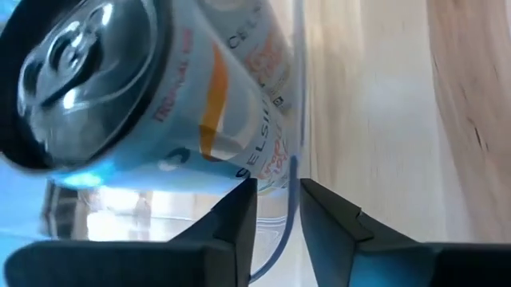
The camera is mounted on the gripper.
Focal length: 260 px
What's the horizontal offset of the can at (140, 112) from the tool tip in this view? 0.036m left
